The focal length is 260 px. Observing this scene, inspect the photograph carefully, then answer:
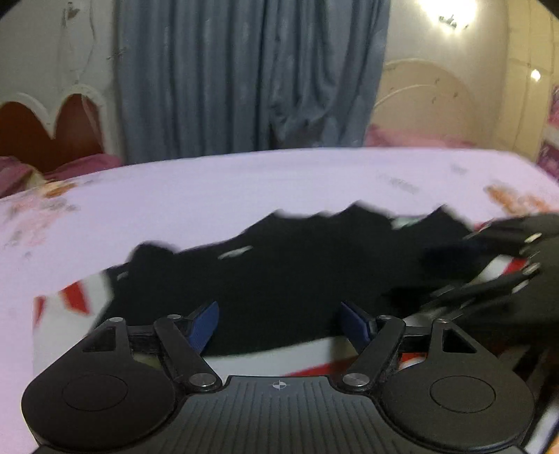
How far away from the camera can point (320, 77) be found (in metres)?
1.20

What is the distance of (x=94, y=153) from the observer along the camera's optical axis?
3.792ft

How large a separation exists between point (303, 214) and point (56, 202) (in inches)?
13.85

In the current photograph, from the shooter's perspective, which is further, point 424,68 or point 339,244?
point 424,68

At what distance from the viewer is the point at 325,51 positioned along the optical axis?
1.11 meters

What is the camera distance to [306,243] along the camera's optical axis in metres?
0.23

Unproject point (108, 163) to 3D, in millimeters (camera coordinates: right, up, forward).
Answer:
(-920, 418, 1144)

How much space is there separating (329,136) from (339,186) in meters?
1.24

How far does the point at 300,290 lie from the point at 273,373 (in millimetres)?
70

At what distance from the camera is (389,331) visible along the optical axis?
8.7 cm

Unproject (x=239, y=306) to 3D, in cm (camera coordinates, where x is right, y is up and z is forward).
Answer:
(-2.8, -4.5, 17.3)

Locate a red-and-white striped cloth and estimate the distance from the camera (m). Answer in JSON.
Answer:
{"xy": [70, 304], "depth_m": 0.147}

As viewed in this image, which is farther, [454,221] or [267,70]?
[267,70]

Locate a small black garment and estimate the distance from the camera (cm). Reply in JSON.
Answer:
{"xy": [297, 272], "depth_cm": 20.4}

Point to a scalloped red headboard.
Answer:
(52, 133)

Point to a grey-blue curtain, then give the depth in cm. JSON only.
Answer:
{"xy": [252, 77], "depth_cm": 120.5}

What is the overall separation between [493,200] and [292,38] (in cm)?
130.1

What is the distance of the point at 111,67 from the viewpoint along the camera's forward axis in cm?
94.7

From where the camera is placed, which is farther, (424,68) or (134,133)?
(424,68)

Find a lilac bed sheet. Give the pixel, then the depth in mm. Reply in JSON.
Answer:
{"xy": [245, 189], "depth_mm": 313}

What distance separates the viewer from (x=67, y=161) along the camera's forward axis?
1.10 metres

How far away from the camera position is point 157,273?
0.18 metres
